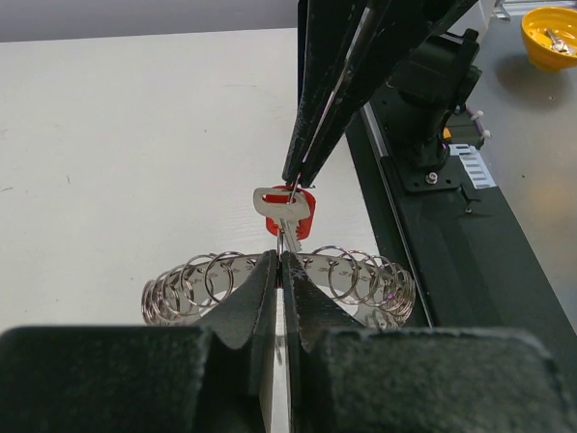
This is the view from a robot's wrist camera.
Input: Q: distance between the yellow bowl at (555, 32) and the red tag at (306, 215)? Give it in centimeters. Answer in JSON.
Output: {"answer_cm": 65.5}
Input: Tell me the depth offset from point (351, 279) to the yellow bowl at (555, 32). Give it in centimeters. Answer in JSON.
Output: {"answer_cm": 41.8}
Input: What's the camera's distance to the red tag at (306, 215)? Give it in centimeters. Answer in JSON.
Output: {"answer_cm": 18.1}
Input: Distance of point (113, 48) from the lens? Give it in centimeters. Answer in JSON.
Output: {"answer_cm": 58.5}
